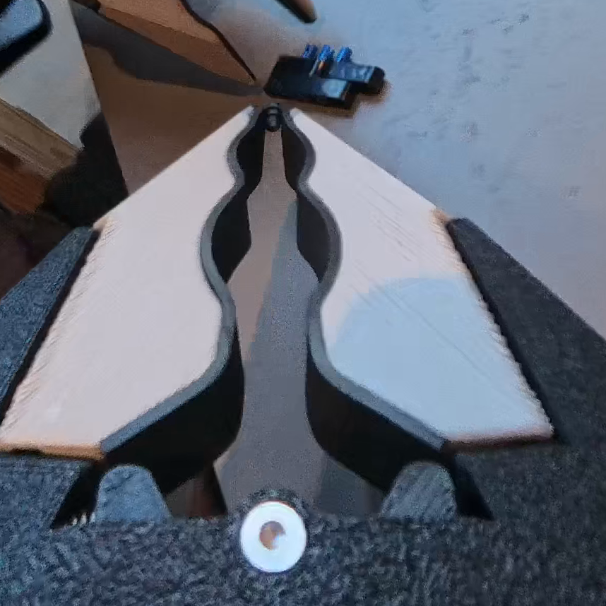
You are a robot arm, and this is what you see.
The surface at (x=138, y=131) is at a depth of 24.3cm.
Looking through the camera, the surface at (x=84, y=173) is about 39.4cm away.
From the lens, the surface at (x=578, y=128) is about 16.3cm away.
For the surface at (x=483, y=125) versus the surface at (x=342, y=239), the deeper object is the surface at (x=483, y=125).
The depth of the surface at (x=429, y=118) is 18.5cm.
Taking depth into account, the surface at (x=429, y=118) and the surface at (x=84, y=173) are 29.2cm apart.
